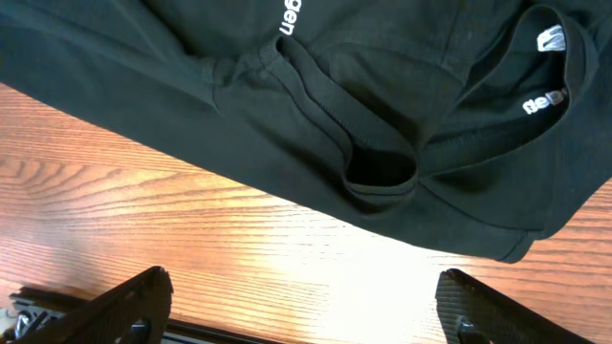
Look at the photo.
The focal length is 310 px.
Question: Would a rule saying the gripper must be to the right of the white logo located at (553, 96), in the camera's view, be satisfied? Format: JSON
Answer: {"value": "no"}

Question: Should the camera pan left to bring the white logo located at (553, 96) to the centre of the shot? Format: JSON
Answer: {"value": "no"}

